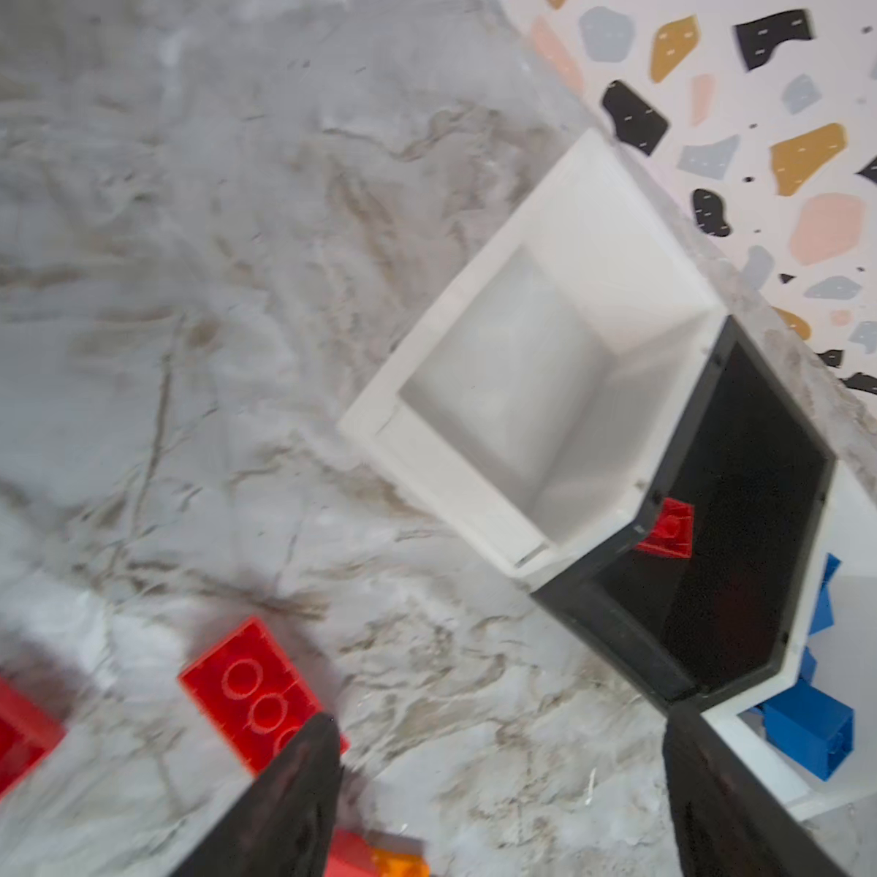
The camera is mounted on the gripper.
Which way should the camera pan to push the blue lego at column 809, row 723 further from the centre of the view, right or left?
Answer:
Left.
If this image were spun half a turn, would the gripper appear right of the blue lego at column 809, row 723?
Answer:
Yes.
